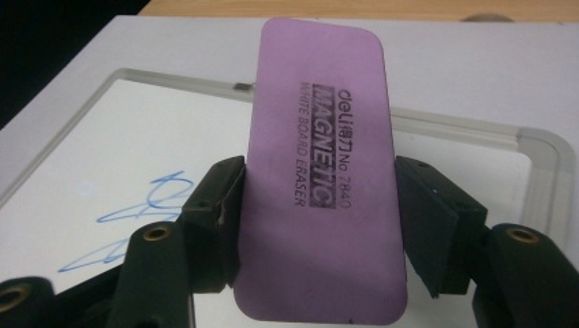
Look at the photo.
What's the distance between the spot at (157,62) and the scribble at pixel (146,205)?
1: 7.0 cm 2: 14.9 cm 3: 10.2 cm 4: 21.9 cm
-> 4
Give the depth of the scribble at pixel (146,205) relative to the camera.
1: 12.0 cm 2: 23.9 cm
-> 2
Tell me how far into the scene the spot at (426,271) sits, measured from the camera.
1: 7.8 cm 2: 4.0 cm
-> 1
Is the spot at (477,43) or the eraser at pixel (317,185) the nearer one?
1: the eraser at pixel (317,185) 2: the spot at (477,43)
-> 1
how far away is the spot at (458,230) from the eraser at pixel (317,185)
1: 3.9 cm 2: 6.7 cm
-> 1
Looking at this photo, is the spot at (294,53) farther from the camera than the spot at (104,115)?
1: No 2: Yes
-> 1
